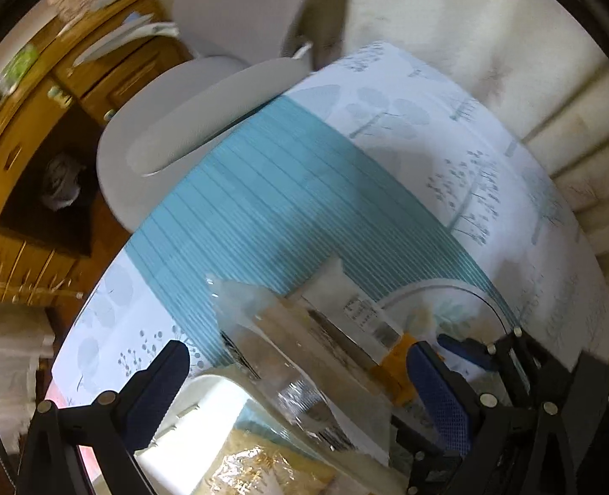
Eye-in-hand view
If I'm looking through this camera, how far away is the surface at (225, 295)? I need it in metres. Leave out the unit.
0.099
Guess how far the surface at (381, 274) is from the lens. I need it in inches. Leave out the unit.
8.3
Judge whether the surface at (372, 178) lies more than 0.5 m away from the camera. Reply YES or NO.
NO
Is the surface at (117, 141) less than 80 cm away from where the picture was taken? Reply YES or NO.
YES
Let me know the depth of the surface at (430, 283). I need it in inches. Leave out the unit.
8.2
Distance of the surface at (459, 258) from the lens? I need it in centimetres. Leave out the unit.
21.3
